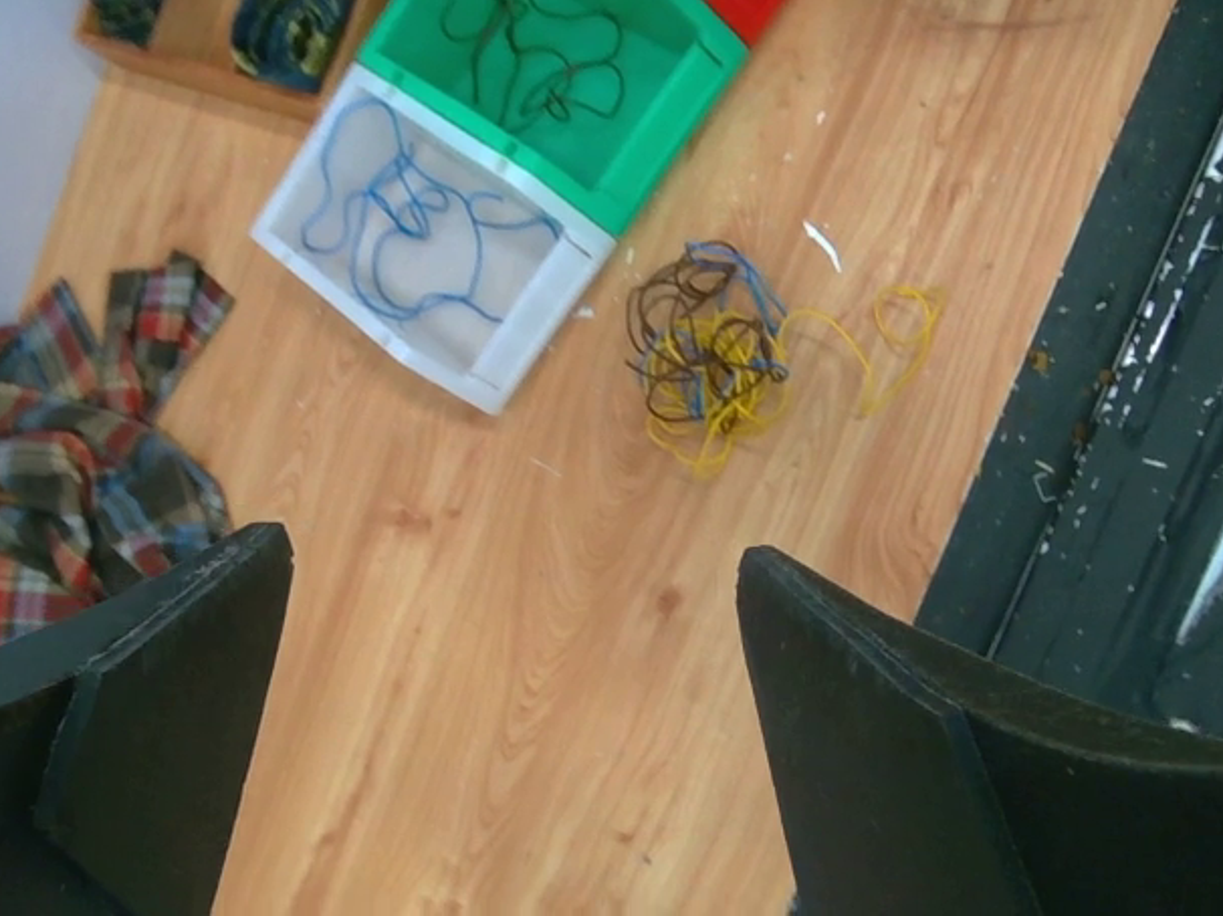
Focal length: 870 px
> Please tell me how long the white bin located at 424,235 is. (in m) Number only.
0.186
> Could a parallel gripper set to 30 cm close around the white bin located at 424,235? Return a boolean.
True
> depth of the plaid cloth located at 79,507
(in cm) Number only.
61.6
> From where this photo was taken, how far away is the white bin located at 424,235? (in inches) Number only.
22.0
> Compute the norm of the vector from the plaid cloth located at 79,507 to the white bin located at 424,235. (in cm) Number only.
31.4
